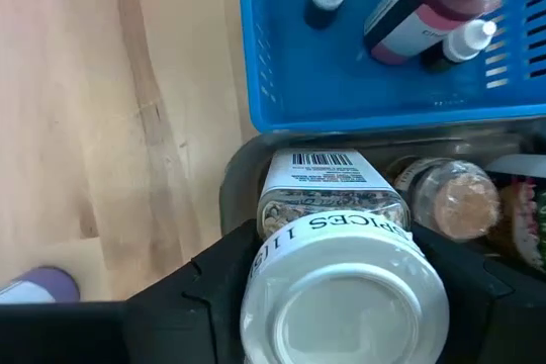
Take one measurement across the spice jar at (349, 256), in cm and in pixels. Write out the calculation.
True size ≈ 3.5 cm
Edge pixels: (255, 256), (425, 256)
Size in pixels = 425 − 255 = 170 px
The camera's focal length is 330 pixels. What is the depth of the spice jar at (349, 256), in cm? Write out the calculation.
Distance from the camera = focal length × true size ÷ size in pixels = 330 × 3.5 ÷ 170 = 6.8 cm
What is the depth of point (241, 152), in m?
0.174
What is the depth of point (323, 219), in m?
0.070
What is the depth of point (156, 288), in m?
0.063
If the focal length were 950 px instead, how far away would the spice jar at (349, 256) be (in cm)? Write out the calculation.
Distance from the camera = focal length × true size ÷ size in pixels = 950 × 3.5 ÷ 170 = 19.6 cm
